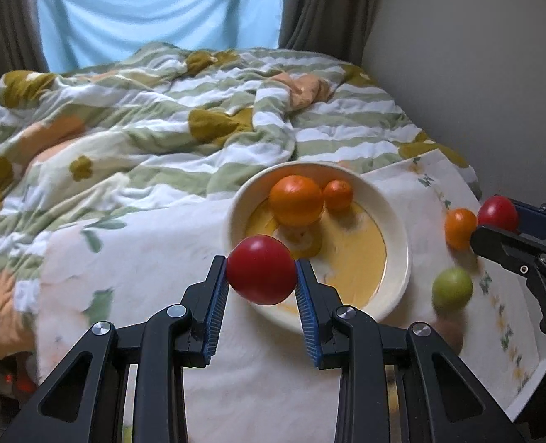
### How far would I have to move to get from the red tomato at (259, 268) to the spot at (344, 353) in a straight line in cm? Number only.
5.0

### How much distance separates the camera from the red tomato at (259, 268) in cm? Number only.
10.5

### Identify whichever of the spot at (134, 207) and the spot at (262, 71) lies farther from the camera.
spot at (262, 71)

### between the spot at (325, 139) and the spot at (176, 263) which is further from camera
spot at (325, 139)

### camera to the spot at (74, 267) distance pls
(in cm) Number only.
22.1

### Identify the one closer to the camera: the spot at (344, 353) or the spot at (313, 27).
spot at (344, 353)

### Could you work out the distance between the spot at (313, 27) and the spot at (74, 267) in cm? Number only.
138.3

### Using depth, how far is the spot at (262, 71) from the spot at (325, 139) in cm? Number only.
37.0

